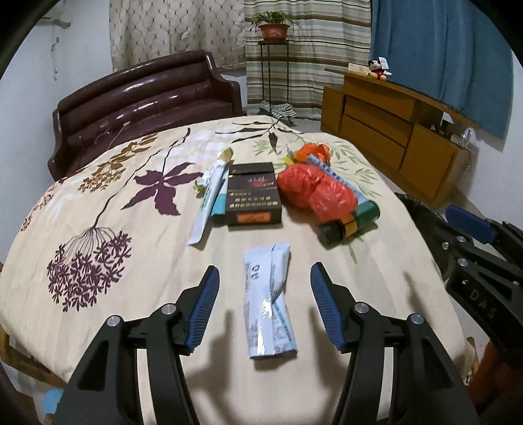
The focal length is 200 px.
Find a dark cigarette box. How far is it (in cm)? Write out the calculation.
Location: (253, 199)
Edge pixels: (226, 195), (278, 192)
Apparent size = sqrt((278 - 226)^2 + (195 - 192)^2) = 52 px
Physical size ≈ 5.4 cm
Distance = focal length * physical size / apparent size = 200 * 5.4 / 52 = 20.8 cm
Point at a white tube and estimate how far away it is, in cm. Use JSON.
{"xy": [210, 199], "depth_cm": 20.2}
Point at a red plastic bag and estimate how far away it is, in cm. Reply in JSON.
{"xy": [313, 191], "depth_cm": 18.3}
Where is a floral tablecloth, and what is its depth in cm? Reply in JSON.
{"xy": [97, 203], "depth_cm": 24.1}
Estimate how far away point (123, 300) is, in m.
0.14
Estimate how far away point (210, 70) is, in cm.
169.2
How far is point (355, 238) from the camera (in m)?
0.18
